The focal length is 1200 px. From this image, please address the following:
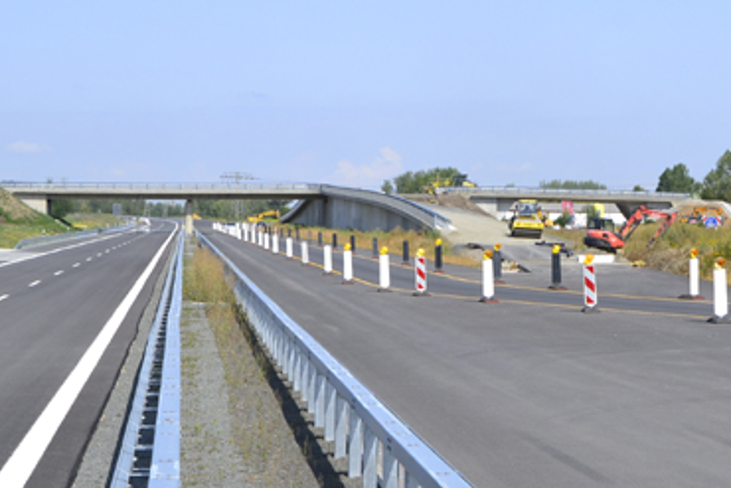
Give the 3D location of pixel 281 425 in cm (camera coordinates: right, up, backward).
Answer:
(-79, -172, -1156)

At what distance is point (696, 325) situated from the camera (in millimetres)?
22326

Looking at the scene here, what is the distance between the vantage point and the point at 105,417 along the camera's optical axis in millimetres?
12935

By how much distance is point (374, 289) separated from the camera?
36.1 m

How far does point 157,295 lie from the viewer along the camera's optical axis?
34508mm

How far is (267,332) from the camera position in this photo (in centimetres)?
1706

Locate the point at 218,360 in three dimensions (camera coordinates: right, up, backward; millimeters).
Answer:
(-2074, -1661, -17473)

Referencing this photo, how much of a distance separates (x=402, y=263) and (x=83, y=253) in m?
24.8

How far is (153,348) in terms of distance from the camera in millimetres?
15622

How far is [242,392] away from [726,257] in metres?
30.3

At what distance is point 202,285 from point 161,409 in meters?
26.2

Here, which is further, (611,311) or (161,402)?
(611,311)

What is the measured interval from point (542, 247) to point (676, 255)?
67.4 feet

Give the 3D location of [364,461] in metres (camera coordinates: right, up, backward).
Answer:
(0.00, -1.54, -8.58)

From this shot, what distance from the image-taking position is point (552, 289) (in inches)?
1347

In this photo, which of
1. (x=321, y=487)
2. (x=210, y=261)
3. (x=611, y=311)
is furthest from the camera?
(x=210, y=261)

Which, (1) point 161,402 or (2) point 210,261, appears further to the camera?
(2) point 210,261

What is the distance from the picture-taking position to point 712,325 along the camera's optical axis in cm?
2223

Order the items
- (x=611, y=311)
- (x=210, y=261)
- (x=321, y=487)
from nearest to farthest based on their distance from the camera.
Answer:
(x=321, y=487) → (x=611, y=311) → (x=210, y=261)

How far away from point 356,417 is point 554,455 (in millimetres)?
2297

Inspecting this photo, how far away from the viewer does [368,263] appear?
180ft

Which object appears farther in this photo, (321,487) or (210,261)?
(210,261)

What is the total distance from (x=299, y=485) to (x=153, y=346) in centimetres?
732
